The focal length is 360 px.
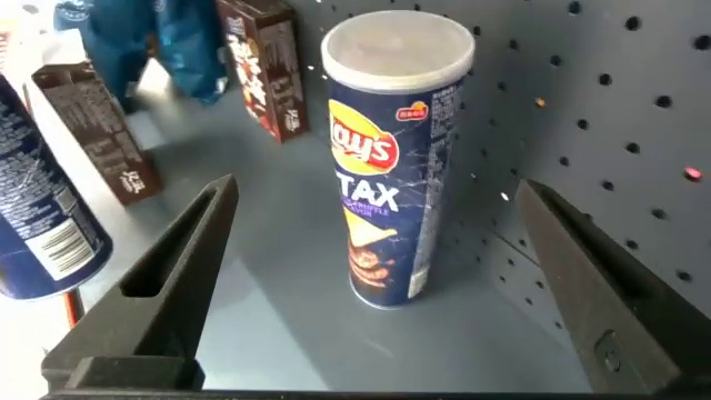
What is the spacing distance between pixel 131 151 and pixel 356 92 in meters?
0.280

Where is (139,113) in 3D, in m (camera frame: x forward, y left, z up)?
(0.483, 0.288, 0.114)

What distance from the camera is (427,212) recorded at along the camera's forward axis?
21.3 cm

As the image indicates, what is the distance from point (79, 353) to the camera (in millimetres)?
65

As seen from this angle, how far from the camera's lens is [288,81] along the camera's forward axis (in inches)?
15.60

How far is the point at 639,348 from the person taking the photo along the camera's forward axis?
71 mm

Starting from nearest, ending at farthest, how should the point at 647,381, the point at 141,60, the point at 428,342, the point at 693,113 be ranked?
the point at 647,381
the point at 693,113
the point at 428,342
the point at 141,60

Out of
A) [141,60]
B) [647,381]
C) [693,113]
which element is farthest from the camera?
[141,60]

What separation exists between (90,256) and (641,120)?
33.1cm

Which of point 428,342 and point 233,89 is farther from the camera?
point 233,89

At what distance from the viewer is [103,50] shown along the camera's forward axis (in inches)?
17.43

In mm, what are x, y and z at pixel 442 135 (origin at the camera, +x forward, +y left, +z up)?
(181, -44, 32)

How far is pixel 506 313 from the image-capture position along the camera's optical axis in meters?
0.309

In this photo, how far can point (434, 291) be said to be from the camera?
316mm

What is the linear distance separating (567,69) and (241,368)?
0.299m

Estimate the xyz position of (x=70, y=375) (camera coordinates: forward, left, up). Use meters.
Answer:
(0.062, 0.049, -0.030)

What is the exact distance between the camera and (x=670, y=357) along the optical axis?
0.065 metres

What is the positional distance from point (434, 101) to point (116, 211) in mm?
359

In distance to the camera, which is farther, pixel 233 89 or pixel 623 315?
pixel 233 89

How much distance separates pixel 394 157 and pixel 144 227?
29.6cm

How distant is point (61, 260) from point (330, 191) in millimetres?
235

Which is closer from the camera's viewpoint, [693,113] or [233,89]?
[693,113]

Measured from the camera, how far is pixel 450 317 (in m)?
0.303
